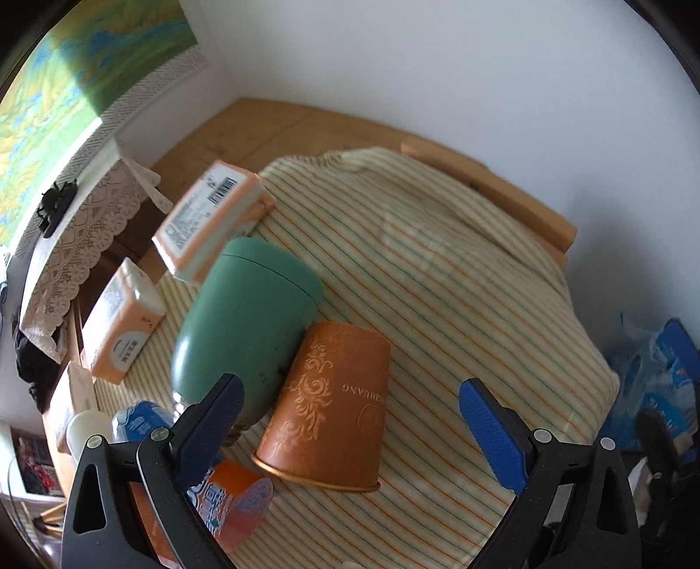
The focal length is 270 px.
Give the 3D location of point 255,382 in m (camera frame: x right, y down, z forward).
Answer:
(-0.050, 0.044, 0.130)

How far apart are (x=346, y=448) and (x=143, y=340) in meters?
0.232

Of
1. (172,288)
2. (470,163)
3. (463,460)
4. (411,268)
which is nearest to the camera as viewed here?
(463,460)

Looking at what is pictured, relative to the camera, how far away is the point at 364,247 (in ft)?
0.685

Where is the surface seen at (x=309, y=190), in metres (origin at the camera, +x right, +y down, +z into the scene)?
(-0.040, -0.104, 0.244)

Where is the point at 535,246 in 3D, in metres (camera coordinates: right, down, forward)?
(0.169, -0.047, 0.201)

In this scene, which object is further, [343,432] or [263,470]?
[263,470]

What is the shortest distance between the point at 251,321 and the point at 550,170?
768 millimetres

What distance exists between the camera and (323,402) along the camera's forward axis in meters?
0.116

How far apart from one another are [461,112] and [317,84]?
596 millimetres

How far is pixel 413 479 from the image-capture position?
141 mm

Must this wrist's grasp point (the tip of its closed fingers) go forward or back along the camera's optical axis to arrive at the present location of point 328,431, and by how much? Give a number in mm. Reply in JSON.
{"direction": "back", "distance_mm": 22}

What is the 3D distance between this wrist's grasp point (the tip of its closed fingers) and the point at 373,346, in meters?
0.017

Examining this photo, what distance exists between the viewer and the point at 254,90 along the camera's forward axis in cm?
104.1

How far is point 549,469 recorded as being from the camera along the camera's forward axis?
46 mm

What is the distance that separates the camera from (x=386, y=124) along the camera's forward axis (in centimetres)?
80.0

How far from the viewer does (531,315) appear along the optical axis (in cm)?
16.5

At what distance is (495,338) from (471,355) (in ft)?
0.067

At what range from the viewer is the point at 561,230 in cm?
21.5

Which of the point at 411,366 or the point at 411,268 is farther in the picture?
the point at 411,268

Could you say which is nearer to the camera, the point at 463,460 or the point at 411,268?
the point at 463,460

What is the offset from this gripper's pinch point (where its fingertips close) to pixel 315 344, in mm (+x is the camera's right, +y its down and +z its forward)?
(-18, -11, 7)

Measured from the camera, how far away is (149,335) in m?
0.214

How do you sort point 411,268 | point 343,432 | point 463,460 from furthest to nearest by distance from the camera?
point 411,268 → point 463,460 → point 343,432

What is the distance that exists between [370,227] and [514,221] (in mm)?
138

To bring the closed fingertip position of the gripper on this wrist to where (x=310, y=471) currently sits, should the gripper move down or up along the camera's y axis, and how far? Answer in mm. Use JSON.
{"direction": "down", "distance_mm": 41}
